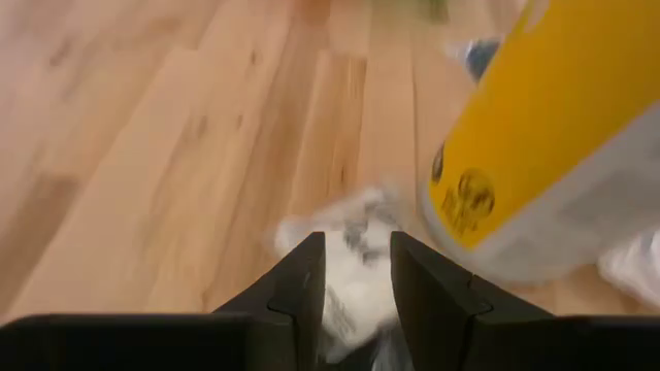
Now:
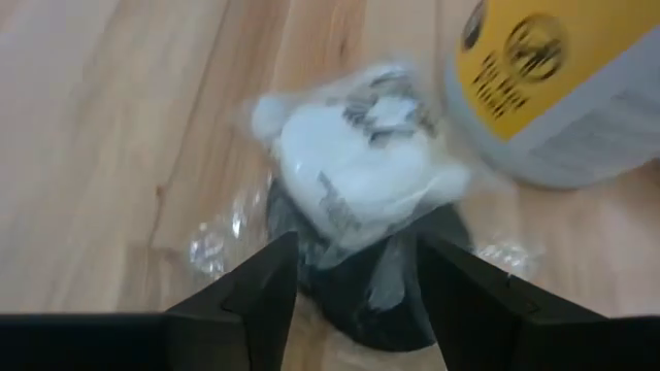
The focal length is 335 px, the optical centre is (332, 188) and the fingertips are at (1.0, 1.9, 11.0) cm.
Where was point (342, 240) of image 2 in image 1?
[344, 339]
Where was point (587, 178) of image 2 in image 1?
[540, 273]
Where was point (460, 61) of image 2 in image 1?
[431, 189]
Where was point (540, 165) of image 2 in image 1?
[502, 265]
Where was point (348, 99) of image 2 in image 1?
[346, 223]
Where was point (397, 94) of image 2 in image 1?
[384, 216]
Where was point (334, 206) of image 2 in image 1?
[337, 312]
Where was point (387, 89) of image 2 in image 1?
[376, 212]
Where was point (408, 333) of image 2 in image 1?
out of view
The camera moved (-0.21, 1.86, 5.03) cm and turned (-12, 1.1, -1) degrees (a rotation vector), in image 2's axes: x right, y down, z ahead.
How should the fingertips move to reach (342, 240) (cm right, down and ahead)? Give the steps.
Match in image 1: (344, 339)
Lens distortion: small
Without the rotation = (344, 339) rotated by (12, -1.1, 1) degrees = (335, 261)
Parallax in y = 261 − 240 = 21 px
Pixels from centre = 261 − 188 = 73 px
Depth = (focal length × move down − pixels from centre × move ahead) / parallax = (335 × 1.86 − 73 × 5.03) / 21 = (623.1 − 367.19) / 21 = 255.91 / 21 = 12.2 cm
Right of the camera = (x − centre x) × depth / focal length = (342 − 332) × 12.2 / 335 = 0.4 cm
Down from the camera = (y − centre y) × depth / focal length = (240 − 188) × 12.2 / 335 = 1.9 cm
Offset = (right, down, depth) − fingertips = (0.4, 1.9, 12.2) − (1.0, 1.9, 11.0) = (-0.6, 0.0, 1.2) cm
If I closed now, would that point be between the fingertips? maybe
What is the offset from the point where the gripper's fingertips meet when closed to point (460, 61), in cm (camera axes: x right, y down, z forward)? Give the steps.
Match in image 1: (431, 189)
Lens distortion: small
Without the rotation = (431, 189) rotated by (12, -1.1, 1) degrees = (427, 120)
Parallax in y = 120 − 61 = 59 px
Pixels from centre = 120 − 188 = -68 px
Depth = (focal length × move down − pixels from centre × move ahead) / parallax = (335 × 1.86 − (-68) × 5.03) / 59 = (623.1 − (-342.04)) / 59 = 965.14 / 59 = 16.4 cm
Right of the camera = (x − centre x) × depth / focal length = (460 − 332) × 16.4 / 335 = 6.3 cm
Down from the camera = (y − centre y) × depth / focal length = (61 − 188) × 16.4 / 335 = -6.2 cm
Offset = (right, down, depth) − fingertips = (6.3, -6.2, 16.4) − (1.0, 1.9, 11.0) = (5.3, -8.1, 5.4) cm
If I closed now, would that point be between the fingertips? no
